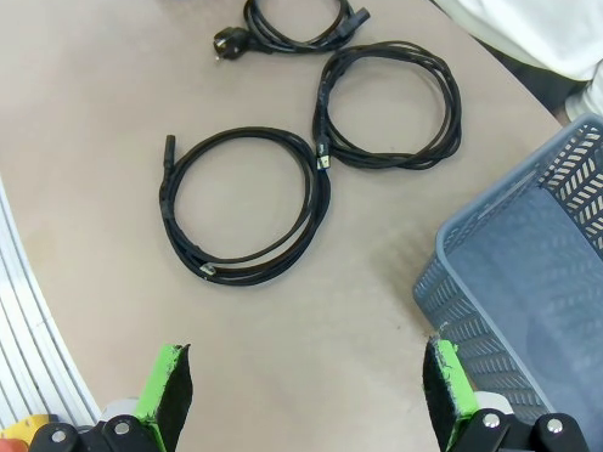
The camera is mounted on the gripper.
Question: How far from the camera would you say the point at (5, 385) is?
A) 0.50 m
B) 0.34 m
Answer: A

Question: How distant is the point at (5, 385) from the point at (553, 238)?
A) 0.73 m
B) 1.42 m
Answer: A

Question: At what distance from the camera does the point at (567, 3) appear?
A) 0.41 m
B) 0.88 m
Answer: A

